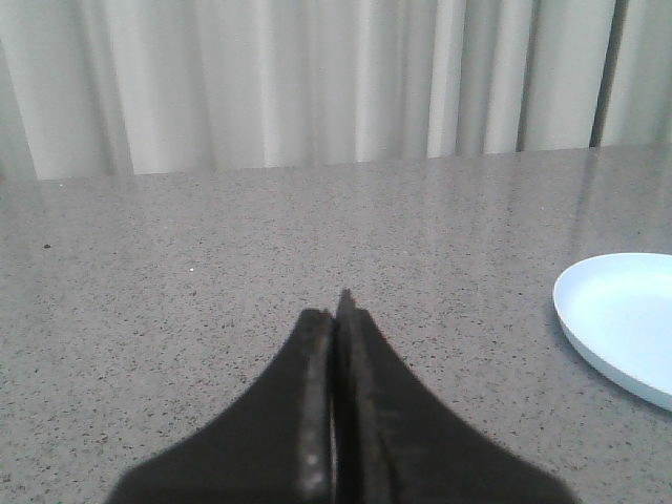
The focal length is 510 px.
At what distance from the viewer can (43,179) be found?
2.277 ft

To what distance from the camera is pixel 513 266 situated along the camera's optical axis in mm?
460

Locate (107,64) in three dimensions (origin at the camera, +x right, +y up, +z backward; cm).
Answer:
(-29.1, 20.8, -65.8)

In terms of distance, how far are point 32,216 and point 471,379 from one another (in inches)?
20.39

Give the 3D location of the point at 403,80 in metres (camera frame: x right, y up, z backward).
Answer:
(0.092, 0.204, -0.709)

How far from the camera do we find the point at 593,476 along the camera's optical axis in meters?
0.267

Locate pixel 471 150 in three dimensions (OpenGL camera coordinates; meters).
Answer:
(0.201, 0.116, -0.768)

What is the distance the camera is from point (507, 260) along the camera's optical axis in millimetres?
470

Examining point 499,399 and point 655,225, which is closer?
point 499,399

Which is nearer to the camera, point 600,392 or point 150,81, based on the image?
point 600,392

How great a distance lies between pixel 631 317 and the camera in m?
0.383

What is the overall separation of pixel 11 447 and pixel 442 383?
25.7 cm

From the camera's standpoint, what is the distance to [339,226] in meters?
0.548

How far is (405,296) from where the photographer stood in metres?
0.420

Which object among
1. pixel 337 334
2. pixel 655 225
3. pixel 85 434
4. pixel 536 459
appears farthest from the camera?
pixel 655 225

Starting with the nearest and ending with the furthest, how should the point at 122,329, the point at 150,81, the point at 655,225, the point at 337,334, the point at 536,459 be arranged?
the point at 337,334, the point at 536,459, the point at 122,329, the point at 655,225, the point at 150,81

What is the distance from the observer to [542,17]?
27.59 inches

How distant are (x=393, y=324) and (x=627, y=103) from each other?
0.595m

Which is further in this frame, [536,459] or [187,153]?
[187,153]

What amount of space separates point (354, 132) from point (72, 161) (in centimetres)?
38.3

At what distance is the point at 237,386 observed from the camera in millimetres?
333

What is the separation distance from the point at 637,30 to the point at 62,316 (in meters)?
0.777

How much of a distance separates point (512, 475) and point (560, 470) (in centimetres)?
25.2
